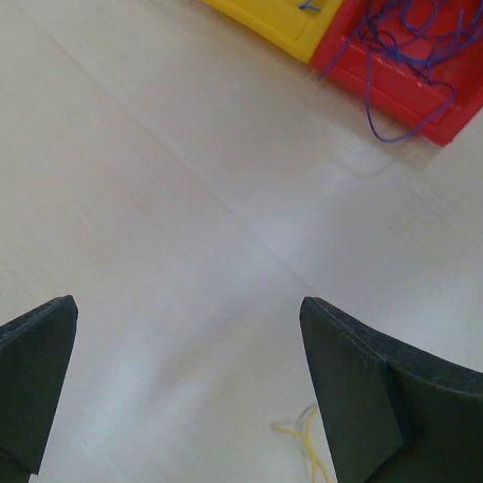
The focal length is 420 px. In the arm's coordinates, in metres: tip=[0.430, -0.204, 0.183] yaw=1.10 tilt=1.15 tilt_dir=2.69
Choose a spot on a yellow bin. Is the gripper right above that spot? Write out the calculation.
Yellow bin: at (296, 29)
Spot straight below the gripper: (206, 337)
Gap right in the image ≈ 0.070 m
Gap up in the image ≈ 0.217 m
Image right, in the arm's axes = (cos(yaw), sin(yaw)) = (cos(1.10), sin(1.10)) = (0.454, 0.891)
Image up, in the arm's axes = (-sin(yaw), cos(yaw)) = (-0.891, 0.454)
Move = gap right × image right + gap up × image up = 0.070 × (0.454, 0.891) + 0.217 × (-0.891, 0.454) = (-0.162, 0.161) m
New position = tip + move = (0.430, -0.204) + (-0.162, 0.161) = (0.268, -0.043) m
Length of the move = √((-0.162)² + 0.161²) = 0.228 m
Lined up (within 0.02 m)? 0.228 ≥ 0.02, so no
